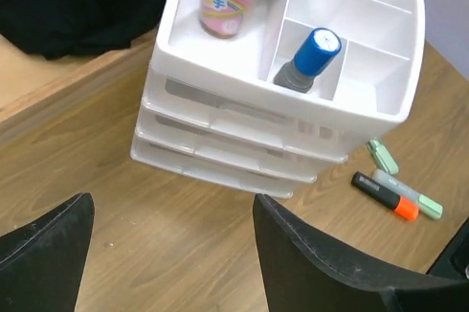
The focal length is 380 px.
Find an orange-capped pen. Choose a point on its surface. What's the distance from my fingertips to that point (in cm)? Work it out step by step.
Where the fingertips would meet: at (172, 202), depth ≈ 14.9 cm
Orange-capped pen: at (406, 208), depth ≈ 55.6 cm
Forward = object depth - fingertip depth = 55.6 - 14.9 = 40.7 cm
Right of the fingertips ≈ 33.2 cm
Down from the fingertips ≈ 6.1 cm
Total distance = sqrt(forward^2 + right^2 + down^2) = sqrt(40.7^2 + 33.2^2 + 6.1^2) = 52.9 cm
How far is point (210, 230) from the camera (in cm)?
49.0
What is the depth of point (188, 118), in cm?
38.8
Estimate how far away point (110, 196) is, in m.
0.48
